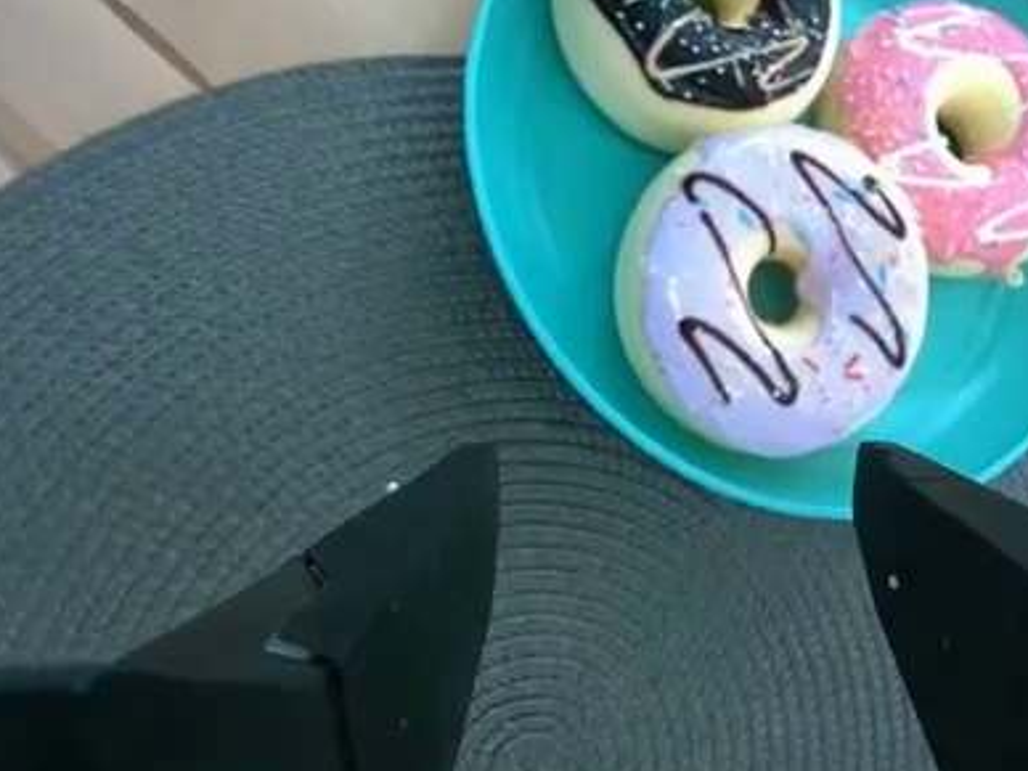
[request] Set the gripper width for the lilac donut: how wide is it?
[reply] 8.0 cm.
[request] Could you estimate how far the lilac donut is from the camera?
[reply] 21.0 cm.
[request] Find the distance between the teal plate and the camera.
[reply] 23.5 cm.
